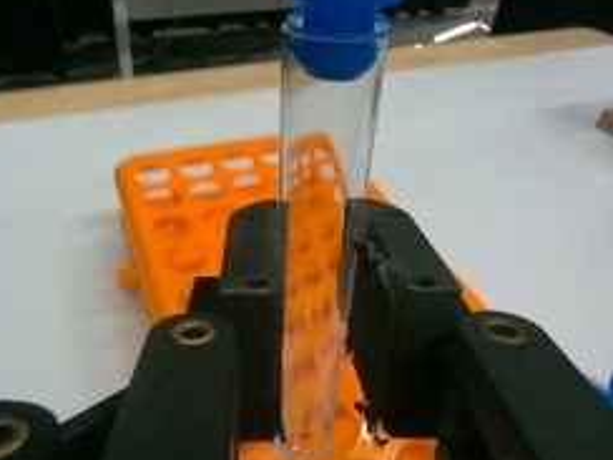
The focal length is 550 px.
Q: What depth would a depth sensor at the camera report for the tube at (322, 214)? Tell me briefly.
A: 7.9 cm, roughly.
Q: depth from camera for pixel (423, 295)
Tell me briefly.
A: Maybe 7.6 cm.
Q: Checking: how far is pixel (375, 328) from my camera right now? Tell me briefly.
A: It's 8.3 cm away.
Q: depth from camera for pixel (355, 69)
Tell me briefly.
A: I'd estimate 6.7 cm.
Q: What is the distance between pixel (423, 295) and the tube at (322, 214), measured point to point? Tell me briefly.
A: Straight line: 1.8 cm.
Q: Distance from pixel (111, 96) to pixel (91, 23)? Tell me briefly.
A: About 180.0 cm apart.
